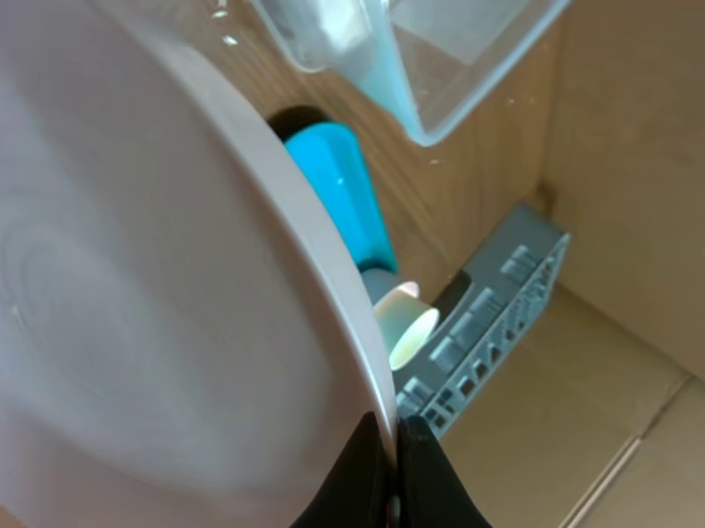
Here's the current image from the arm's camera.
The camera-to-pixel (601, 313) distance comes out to 111 cm.
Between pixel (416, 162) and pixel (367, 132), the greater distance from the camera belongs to pixel (416, 162).
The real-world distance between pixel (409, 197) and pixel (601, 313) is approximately 86 cm.
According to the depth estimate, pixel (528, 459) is 107 cm from the camera.
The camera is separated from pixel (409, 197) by 48 cm.
